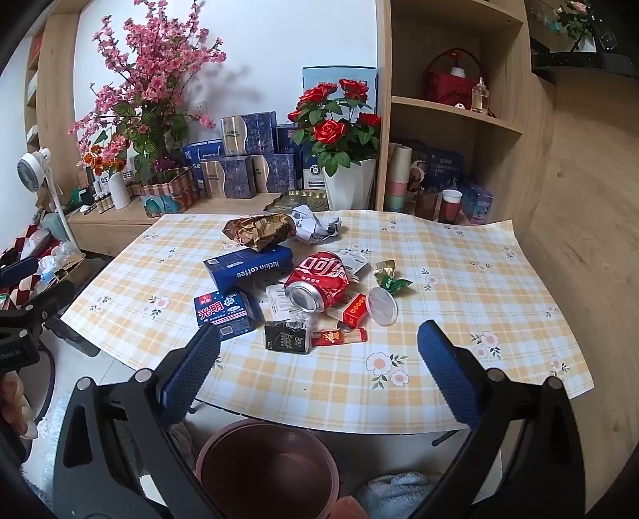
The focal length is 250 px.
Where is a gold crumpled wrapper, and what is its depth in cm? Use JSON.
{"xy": [257, 232], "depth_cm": 42.2}
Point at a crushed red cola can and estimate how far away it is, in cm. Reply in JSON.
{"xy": [319, 286], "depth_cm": 37.5}
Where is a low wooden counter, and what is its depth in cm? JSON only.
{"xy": [223, 206], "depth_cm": 88.0}
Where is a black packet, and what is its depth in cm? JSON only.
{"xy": [287, 337], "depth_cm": 33.5}
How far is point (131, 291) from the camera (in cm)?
44.6
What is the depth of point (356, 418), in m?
0.261
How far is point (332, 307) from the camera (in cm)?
39.0
